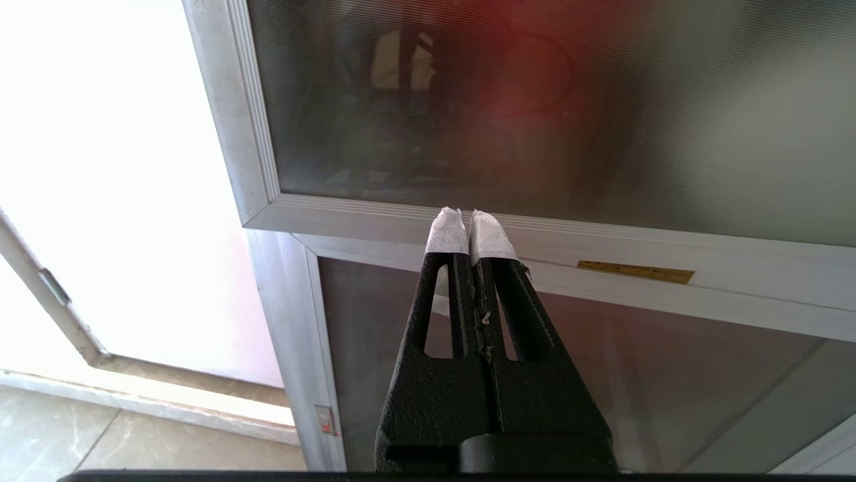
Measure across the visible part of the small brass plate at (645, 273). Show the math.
Real span ~ 9.9 cm
Endpoints: (576, 267), (691, 277)
Apparent span = sqrt((691 - 576)**2 + (277 - 267)**2) = 115 px
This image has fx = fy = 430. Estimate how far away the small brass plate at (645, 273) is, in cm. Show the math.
Distance from the camera = focal length * real span / apparent span = 430 * 9.9 / 115 = 37.0 cm
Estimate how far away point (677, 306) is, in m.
0.400
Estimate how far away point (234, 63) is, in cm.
32.8
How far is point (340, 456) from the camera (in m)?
0.720
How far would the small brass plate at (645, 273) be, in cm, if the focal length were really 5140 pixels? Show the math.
Distance from the camera = focal length * real span / apparent span = 5140 * 9.9 / 115 = 442.5 cm
